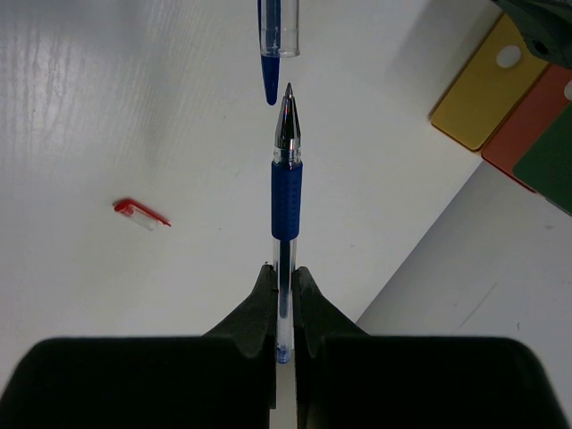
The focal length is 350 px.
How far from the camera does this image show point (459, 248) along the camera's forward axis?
2.279 ft

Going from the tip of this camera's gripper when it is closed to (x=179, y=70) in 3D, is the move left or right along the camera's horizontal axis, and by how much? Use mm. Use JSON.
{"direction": "left", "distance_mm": 70}

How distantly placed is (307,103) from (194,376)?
0.961 ft

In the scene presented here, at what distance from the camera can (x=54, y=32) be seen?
178 millimetres

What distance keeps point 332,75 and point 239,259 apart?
21.5 centimetres

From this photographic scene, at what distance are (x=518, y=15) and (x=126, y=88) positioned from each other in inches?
8.01

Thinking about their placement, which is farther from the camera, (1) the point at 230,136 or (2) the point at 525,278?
(2) the point at 525,278

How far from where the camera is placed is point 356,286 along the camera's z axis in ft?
2.13

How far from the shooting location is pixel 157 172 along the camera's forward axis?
0.869 ft

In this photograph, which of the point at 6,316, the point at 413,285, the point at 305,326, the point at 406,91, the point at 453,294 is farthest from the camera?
the point at 413,285

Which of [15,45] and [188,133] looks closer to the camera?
[15,45]

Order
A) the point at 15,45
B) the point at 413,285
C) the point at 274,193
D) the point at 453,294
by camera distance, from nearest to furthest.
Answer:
the point at 274,193
the point at 15,45
the point at 453,294
the point at 413,285

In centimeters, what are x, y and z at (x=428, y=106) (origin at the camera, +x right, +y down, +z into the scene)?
(15.7, -12.9, 40.4)

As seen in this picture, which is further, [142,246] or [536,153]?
[142,246]

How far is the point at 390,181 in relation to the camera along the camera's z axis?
46.6cm

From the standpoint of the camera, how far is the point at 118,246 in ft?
0.95

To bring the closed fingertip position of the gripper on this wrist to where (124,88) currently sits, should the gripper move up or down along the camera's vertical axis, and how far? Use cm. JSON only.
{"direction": "up", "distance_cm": 10.2}

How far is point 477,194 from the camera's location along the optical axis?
66.8 centimetres

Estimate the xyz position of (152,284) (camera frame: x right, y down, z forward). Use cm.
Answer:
(-13.7, 6.4, 34.2)

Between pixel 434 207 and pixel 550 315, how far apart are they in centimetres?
26.5

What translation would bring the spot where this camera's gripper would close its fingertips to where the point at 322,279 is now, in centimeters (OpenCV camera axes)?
(4.9, 7.3, 40.2)

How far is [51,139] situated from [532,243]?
69.5cm

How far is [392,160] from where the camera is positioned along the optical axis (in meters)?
0.44

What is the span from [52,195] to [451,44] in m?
0.38

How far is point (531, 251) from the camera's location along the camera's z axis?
1.996ft

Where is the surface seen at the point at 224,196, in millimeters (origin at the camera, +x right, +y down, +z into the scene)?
(-61, -21, 319)

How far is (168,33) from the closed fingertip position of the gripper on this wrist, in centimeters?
16.1
